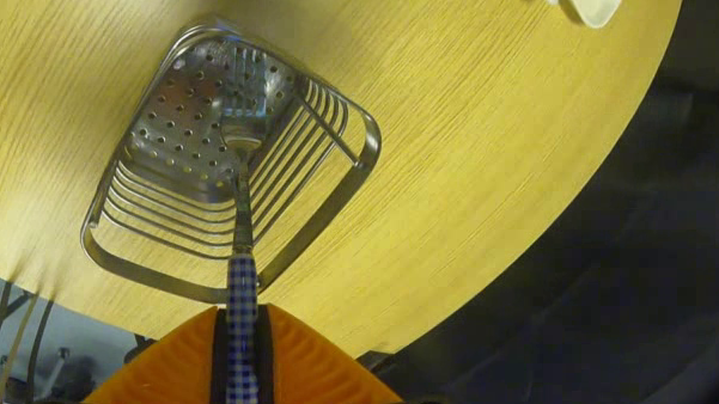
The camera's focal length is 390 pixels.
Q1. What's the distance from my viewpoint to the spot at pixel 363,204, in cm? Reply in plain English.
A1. It's roughly 28.6 cm from the lens.

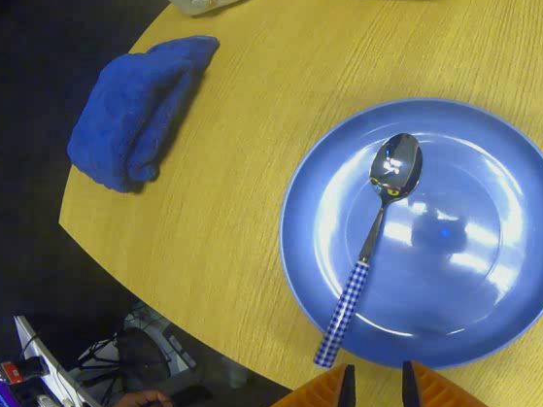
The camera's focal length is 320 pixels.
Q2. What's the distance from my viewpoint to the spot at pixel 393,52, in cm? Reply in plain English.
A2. It's roughly 23.7 cm from the lens.

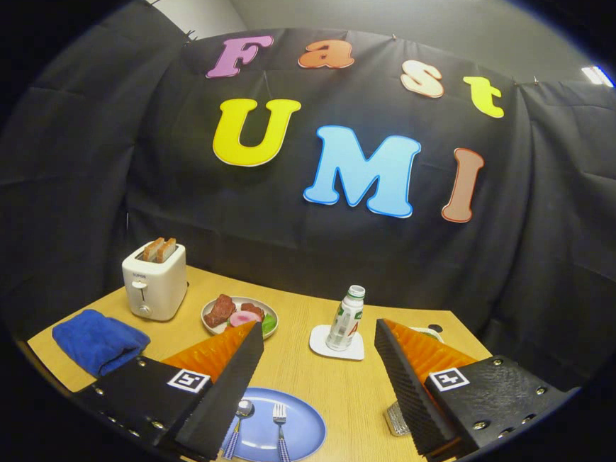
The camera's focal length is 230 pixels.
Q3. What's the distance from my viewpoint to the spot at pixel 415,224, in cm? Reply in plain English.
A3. It's roughly 51.9 cm from the lens.

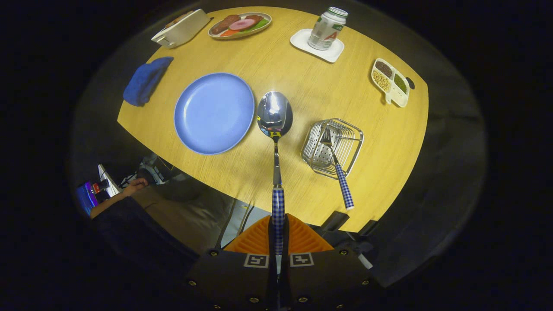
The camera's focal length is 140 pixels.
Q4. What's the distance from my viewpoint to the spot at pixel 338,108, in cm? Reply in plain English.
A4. It's roughly 29.3 cm from the lens.

